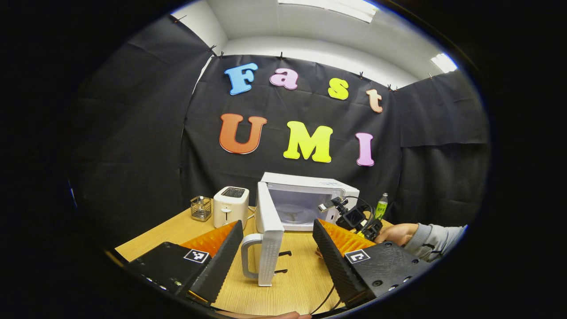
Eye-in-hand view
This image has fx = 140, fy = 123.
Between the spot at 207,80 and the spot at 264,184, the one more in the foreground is the spot at 264,184.
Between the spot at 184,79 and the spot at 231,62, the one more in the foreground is the spot at 184,79.
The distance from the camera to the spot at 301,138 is 91.4 centimetres.
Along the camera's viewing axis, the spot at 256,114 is 88.4 centimetres out.
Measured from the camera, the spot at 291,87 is 92.1 centimetres away.
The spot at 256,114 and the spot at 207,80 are 51.6 centimetres apart.
